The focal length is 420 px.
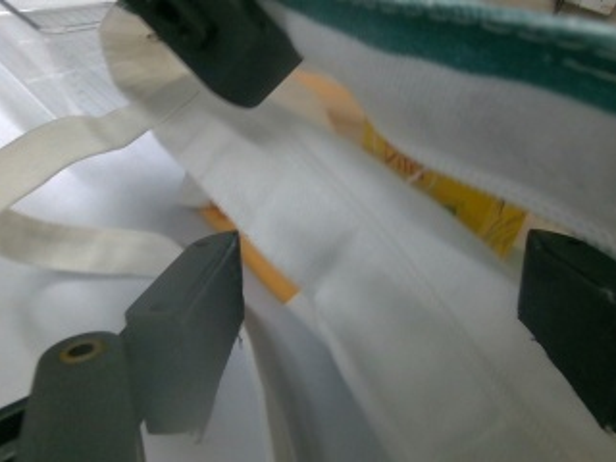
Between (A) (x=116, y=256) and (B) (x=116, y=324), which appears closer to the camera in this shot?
(B) (x=116, y=324)

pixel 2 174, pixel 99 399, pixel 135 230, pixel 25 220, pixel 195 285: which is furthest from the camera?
pixel 135 230

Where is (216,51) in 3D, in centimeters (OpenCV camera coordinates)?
(-1.8, -3.6, 8.4)

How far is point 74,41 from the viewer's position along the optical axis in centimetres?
40.0

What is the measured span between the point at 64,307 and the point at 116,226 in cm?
5.5

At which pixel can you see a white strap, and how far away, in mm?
(52, 231), 224 mm

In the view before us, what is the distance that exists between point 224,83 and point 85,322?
0.535 ft

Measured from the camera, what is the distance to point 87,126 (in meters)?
0.197

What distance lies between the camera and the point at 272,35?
83 millimetres

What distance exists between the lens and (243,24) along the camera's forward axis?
0.081m

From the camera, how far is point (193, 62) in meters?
0.087

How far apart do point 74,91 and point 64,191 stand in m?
0.120

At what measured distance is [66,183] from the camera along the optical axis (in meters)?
0.270

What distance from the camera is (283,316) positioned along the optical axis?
0.213 m

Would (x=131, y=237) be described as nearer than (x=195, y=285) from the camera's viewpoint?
No

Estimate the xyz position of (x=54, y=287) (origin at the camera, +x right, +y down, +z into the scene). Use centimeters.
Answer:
(-12.4, 2.8, 21.7)

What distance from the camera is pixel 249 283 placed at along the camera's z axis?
0.226 metres

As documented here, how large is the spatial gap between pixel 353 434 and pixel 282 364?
4.4cm
